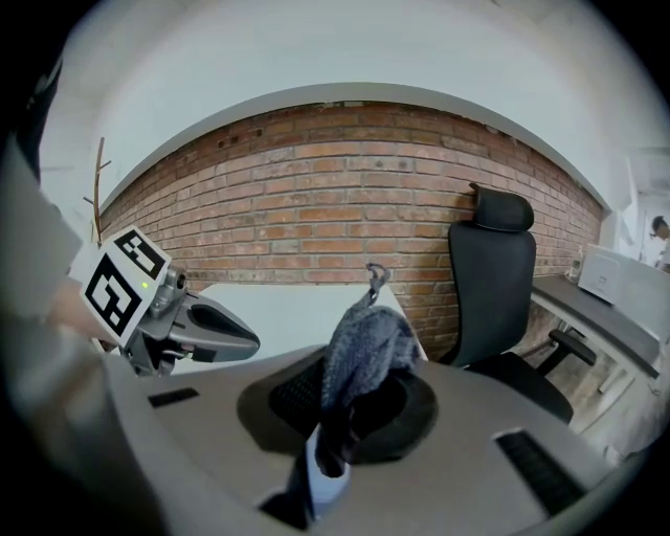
Let me know the depth of point column 348, row 210. Give it in centimetres. ~54.1 centimeters
What's the range from the camera to point column 443, row 278 (centimetres)? ~58.5 centimeters
Distance from camera to point column 266, row 277 minus distance to point column 386, row 296: what is it (centimetres)? ~12.0 centimeters
Could you estimate how far point column 372, row 218 is from the camera (centimetres)? ~54.2 centimeters
What's the distance between point column 277, row 188 and point column 443, row 278 (centimetres)? ~74.2 centimeters
What depth would a depth sensor at the camera report for point column 277, row 188 (centimetres)? ~53.2 centimeters
How far back from the lens is point column 391, row 171 (centimetres)? ~49.3 centimeters
